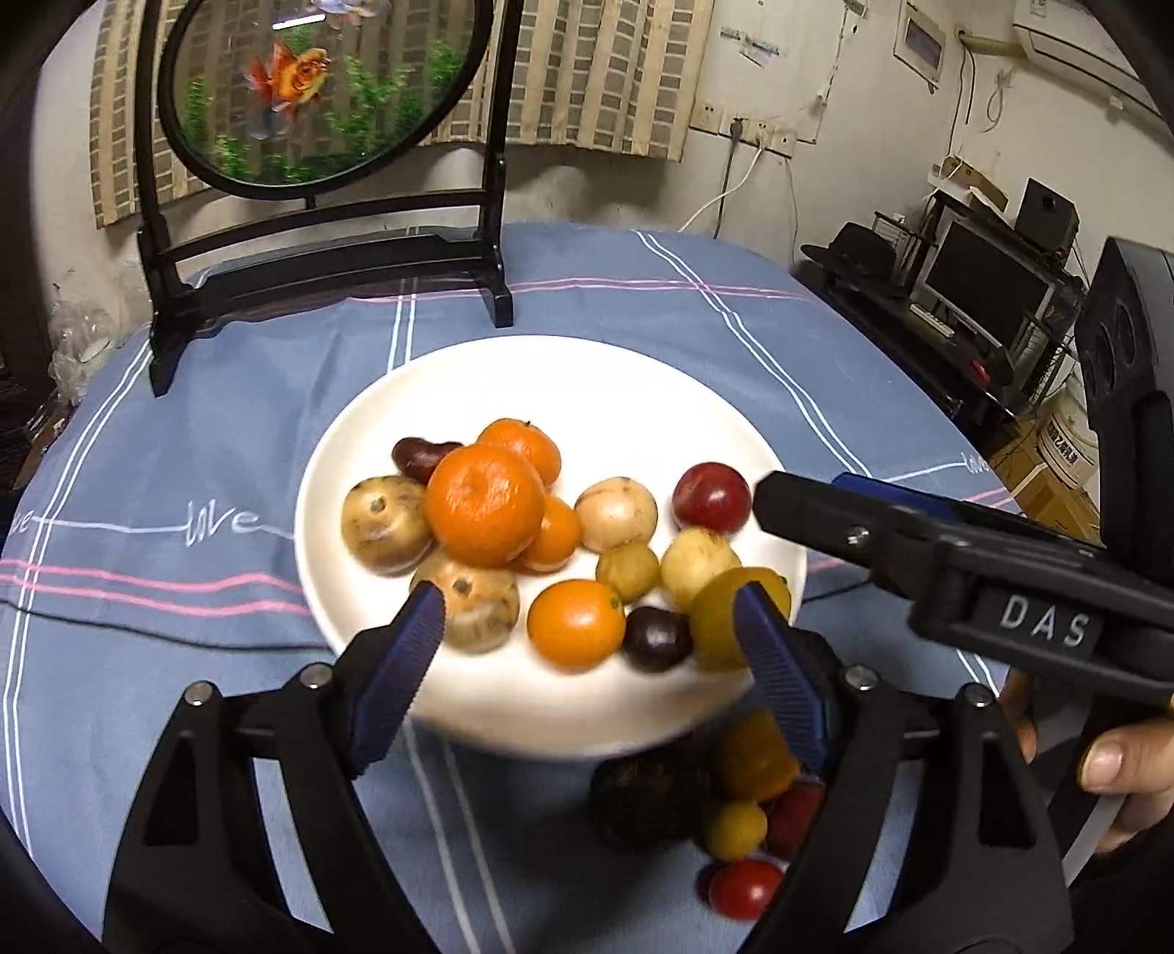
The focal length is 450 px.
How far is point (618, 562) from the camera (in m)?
0.191
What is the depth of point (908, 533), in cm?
8.1
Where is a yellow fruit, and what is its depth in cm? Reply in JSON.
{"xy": [756, 766], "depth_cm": 13.2}
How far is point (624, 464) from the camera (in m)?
0.266
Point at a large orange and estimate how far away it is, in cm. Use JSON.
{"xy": [483, 498], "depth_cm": 15.7}
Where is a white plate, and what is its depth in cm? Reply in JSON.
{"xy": [617, 412], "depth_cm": 29.1}
